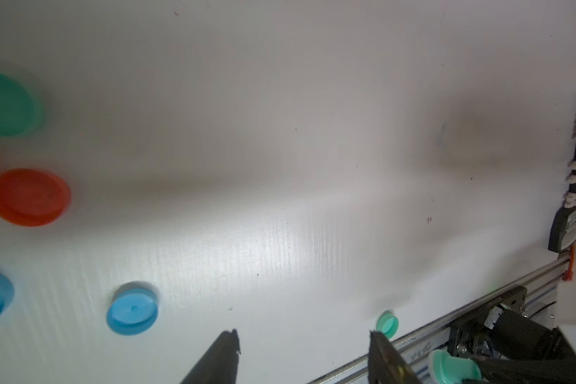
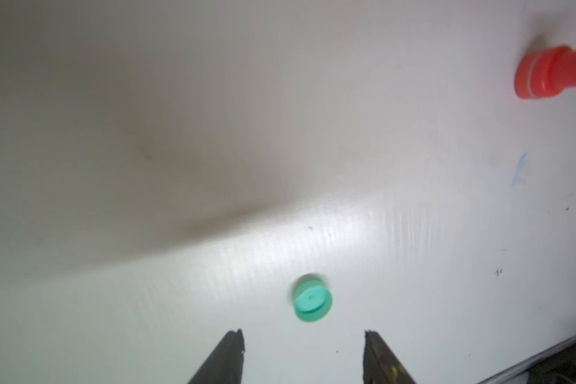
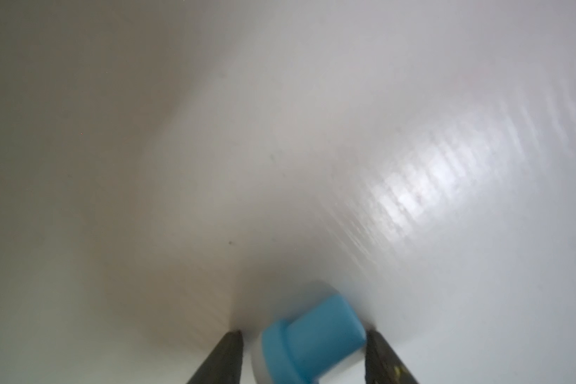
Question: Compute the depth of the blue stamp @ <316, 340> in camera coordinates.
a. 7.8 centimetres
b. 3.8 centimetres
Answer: a

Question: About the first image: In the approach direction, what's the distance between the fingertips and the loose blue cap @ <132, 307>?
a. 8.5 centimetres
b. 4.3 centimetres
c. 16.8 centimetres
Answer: b

